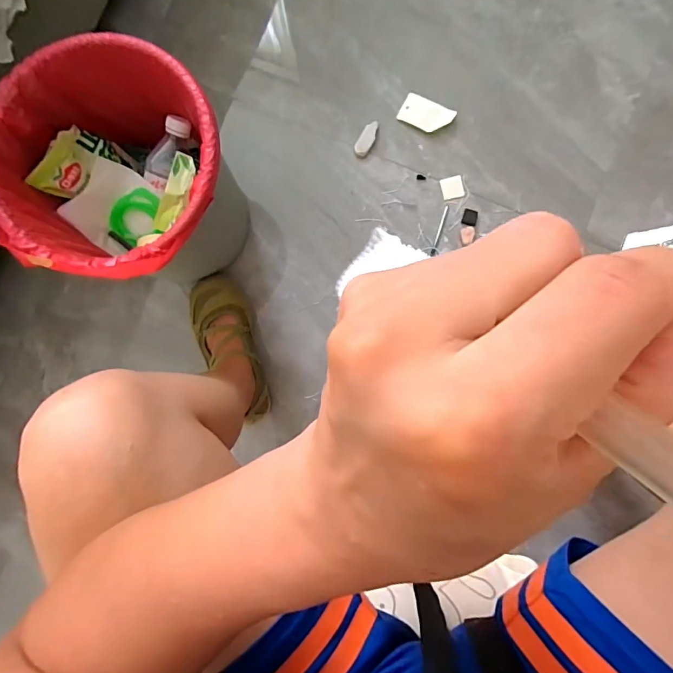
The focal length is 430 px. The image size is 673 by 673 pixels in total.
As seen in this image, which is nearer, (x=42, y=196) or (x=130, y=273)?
(x=130, y=273)

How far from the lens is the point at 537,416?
0.070 meters

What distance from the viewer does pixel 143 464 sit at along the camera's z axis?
0.261 metres

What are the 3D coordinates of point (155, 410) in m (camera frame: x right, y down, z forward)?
(-0.123, 0.049, 0.289)

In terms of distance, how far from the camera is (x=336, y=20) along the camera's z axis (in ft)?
2.339

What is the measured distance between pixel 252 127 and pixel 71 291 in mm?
411

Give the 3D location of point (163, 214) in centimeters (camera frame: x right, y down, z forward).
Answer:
(-20.6, -14.6, 49.7)

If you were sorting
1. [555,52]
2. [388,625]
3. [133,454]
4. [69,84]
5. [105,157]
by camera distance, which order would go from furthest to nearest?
1. [555,52]
2. [105,157]
3. [69,84]
4. [388,625]
5. [133,454]

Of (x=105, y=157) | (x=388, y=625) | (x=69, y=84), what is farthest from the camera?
(x=105, y=157)

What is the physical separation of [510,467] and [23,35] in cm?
75.4

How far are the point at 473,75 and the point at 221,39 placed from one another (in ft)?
1.433

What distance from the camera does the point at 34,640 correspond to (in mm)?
187

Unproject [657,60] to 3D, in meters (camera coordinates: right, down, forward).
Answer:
(0.523, -0.452, 0.694)

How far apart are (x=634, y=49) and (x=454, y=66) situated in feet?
0.958

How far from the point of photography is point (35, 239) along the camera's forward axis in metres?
0.450

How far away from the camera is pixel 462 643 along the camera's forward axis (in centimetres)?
41.0

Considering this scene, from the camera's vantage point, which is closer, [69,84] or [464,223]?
[69,84]

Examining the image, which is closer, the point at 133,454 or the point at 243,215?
the point at 133,454

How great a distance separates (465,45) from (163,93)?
0.498 metres

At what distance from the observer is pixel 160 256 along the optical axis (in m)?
0.439

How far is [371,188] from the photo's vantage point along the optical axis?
0.702 metres

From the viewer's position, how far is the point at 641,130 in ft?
2.295

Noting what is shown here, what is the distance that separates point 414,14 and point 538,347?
0.837m
